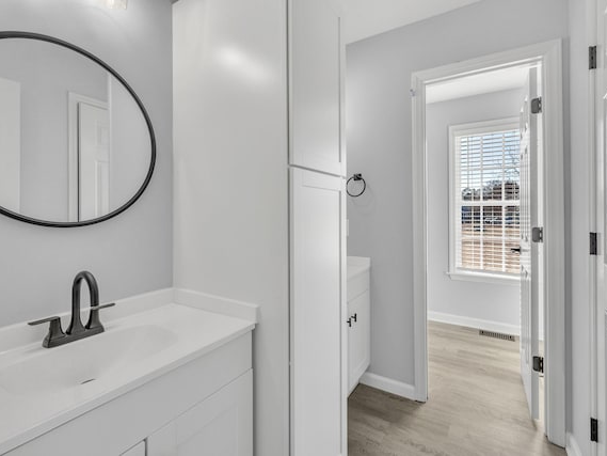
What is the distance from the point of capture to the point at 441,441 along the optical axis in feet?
5.83

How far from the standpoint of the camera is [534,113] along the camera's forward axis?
1898mm

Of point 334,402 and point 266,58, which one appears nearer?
point 266,58

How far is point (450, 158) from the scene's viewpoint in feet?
12.4

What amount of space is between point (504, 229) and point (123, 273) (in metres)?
3.85

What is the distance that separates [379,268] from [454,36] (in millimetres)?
1643

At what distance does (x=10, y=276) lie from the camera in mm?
994

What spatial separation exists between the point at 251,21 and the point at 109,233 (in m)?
1.02

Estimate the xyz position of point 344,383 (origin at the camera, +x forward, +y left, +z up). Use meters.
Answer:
(1.52, -0.20, -0.76)

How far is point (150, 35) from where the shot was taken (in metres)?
1.42

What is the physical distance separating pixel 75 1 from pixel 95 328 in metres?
1.22

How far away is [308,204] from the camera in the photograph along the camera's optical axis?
125 cm

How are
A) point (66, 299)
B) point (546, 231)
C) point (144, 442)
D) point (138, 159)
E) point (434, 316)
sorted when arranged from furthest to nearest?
point (434, 316) → point (546, 231) → point (138, 159) → point (66, 299) → point (144, 442)

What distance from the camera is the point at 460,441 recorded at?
178 cm

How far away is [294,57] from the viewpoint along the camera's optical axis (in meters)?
1.16

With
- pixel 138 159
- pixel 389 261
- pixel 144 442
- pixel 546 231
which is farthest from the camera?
pixel 389 261

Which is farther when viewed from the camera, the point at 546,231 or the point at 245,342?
the point at 546,231

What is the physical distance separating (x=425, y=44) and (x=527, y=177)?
114 cm

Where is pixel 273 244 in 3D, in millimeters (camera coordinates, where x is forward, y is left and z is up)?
(1150, 112, -59)

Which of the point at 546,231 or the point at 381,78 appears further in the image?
the point at 381,78

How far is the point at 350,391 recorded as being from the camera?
205cm

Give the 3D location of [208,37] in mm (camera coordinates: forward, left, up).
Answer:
(1337, 414, 826)

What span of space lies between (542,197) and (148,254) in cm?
218
